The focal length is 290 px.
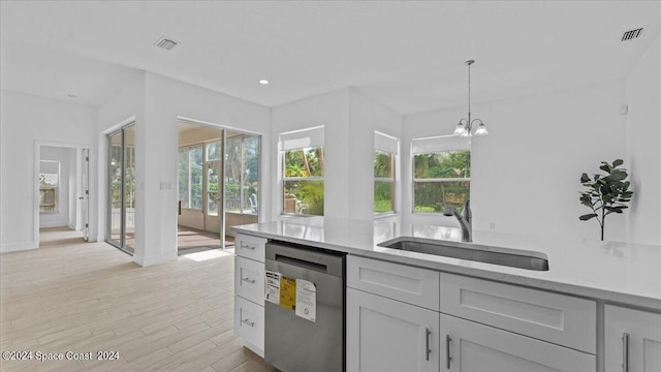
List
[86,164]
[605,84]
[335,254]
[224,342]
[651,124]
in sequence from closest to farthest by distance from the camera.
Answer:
1. [335,254]
2. [224,342]
3. [651,124]
4. [605,84]
5. [86,164]

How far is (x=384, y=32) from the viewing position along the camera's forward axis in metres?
3.00

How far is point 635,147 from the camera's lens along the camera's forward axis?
3697mm

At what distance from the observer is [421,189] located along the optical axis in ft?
20.7

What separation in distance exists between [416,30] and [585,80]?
10.3 feet

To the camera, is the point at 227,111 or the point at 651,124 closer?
the point at 651,124

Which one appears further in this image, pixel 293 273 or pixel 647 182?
pixel 647 182

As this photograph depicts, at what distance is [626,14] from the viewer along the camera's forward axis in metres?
2.61

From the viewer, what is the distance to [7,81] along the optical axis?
14.7 feet

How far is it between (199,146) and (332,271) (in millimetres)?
5828

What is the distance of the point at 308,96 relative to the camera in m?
5.12

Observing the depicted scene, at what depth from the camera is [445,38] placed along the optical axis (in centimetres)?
310

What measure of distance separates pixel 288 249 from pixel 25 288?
3.56 metres

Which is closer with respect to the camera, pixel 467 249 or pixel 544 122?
pixel 467 249

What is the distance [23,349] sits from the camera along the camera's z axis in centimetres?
202

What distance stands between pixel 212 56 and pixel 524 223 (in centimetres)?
545

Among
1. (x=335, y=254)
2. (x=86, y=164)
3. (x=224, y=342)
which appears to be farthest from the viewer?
(x=86, y=164)

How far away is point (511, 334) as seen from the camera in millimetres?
986

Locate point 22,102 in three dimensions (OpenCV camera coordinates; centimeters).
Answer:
(-541, -146, 506)

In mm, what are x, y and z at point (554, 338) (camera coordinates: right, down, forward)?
(710, 484, 915)

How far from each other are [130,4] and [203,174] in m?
4.14

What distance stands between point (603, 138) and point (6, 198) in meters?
9.67

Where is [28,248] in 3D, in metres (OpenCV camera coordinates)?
(-5.28, 1.09, 5.04)
